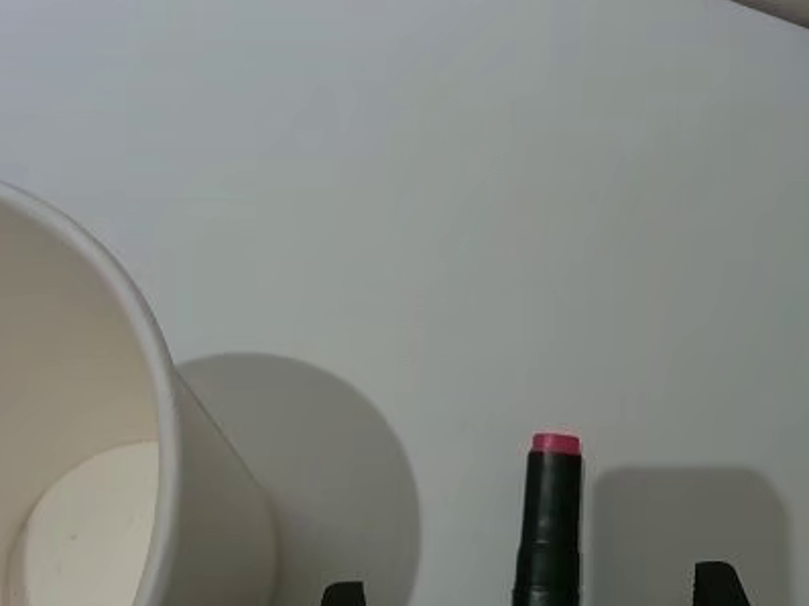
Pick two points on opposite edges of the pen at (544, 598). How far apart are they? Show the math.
Real span ≈ 1.6 cm
Opposite edges: (513, 596), (578, 601)
Apparent span = sqrt((578 - 513)^2 + (601 - 596)^2) = 65 px
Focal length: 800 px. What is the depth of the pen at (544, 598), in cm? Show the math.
Distance = focal length * real span / apparent span = 800 * 1.6 / 65 = 19.7 cm
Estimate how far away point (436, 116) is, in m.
0.243
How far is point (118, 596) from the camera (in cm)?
19.6
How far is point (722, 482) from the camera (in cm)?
22.1
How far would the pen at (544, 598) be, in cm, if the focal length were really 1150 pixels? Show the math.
Distance = focal length * real span / apparent span = 1150 * 1.6 / 65 = 28.3 cm
